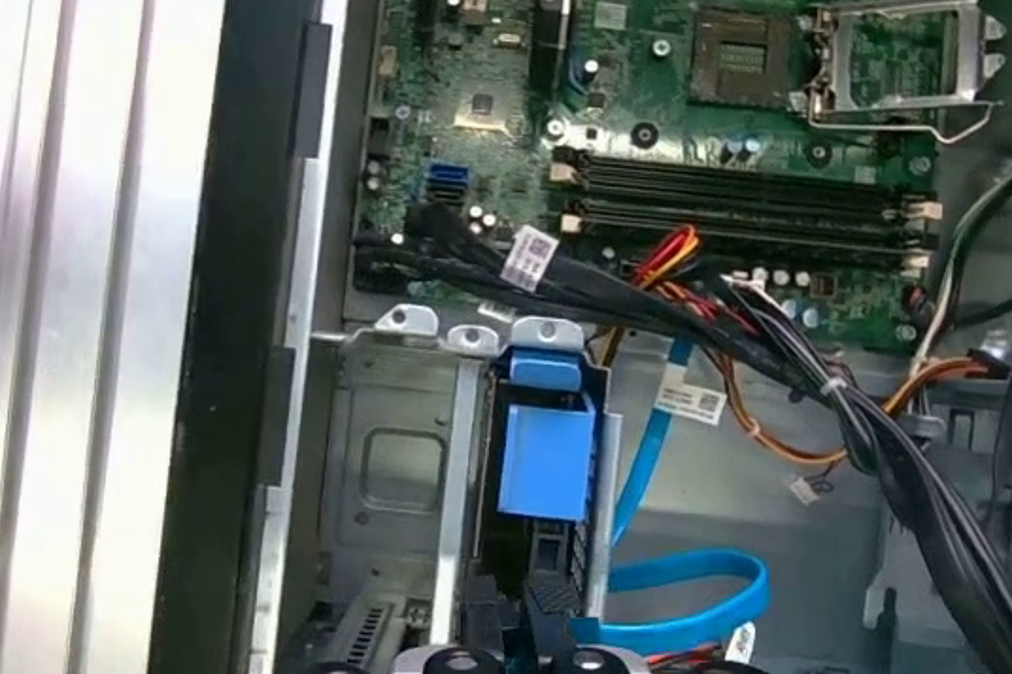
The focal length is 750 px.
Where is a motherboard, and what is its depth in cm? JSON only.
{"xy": [629, 51], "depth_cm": 32.5}
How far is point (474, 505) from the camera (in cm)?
18.8
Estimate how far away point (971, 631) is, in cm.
20.8
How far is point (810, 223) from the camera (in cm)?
31.1
